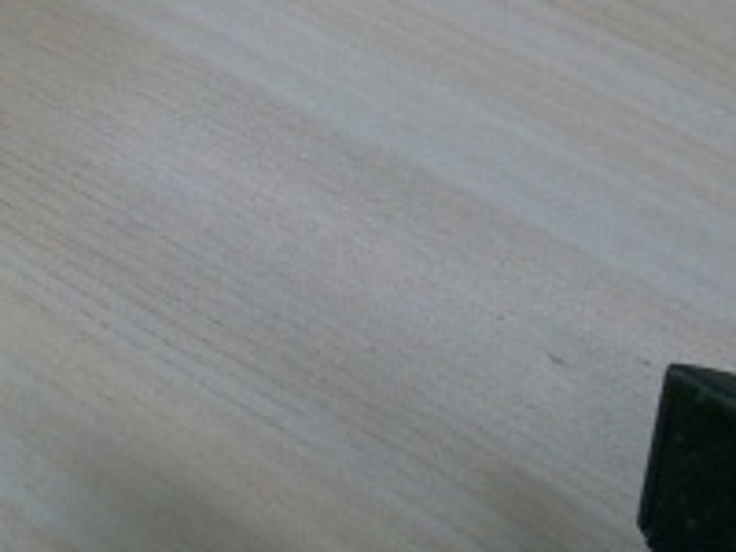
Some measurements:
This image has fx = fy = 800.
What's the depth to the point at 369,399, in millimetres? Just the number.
126

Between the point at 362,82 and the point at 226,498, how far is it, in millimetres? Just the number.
75

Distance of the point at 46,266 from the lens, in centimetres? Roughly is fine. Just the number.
13

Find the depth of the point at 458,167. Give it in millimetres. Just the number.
141

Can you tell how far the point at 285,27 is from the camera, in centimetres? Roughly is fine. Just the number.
15

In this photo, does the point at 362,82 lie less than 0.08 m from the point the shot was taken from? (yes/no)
no

